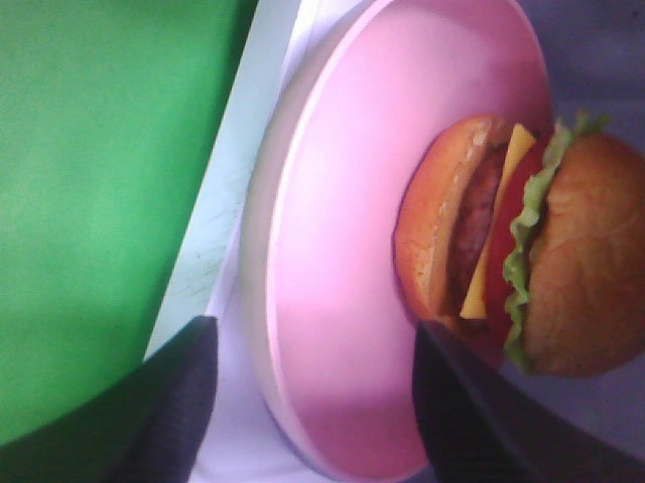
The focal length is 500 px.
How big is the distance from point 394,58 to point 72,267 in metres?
0.15

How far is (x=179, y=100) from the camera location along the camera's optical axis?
0.20 meters

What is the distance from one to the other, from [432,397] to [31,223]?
0.14 m

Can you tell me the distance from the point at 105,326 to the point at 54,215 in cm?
4.6

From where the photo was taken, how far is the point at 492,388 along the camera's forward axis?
0.09 meters

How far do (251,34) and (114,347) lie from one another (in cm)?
12.9

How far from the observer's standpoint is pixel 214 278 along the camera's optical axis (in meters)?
0.17

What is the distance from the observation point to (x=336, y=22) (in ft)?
0.59

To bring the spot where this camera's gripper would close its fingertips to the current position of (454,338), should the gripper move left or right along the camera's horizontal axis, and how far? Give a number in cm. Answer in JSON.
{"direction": "right", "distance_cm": 2.8}

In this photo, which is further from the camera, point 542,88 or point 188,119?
point 542,88

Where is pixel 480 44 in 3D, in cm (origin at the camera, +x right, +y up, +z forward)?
(7.2, 8.2, 23.2)

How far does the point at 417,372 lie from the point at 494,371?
0.03m

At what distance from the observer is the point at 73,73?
168 mm

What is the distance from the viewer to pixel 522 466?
0.221ft

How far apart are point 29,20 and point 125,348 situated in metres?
0.12

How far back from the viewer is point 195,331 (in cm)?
10.2

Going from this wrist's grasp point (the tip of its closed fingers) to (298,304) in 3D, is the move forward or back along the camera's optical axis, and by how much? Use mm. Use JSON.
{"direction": "forward", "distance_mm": 71}

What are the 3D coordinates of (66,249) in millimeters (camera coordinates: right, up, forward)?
(-88, -9, 175)

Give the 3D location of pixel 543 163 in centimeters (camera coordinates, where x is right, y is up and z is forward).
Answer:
(8.9, 2.4, 20.4)

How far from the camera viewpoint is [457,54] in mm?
229

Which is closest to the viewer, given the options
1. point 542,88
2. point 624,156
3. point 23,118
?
point 23,118

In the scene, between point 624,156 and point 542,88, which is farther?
point 542,88

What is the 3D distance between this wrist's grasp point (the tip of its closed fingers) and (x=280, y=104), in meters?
0.09

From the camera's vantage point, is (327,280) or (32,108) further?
(327,280)

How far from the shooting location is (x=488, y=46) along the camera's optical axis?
9.22 inches

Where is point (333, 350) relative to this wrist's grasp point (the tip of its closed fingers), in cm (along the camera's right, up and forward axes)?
(0.4, -2.1, 8.8)

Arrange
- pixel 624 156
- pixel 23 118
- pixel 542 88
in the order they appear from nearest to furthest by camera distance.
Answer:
1. pixel 23 118
2. pixel 624 156
3. pixel 542 88
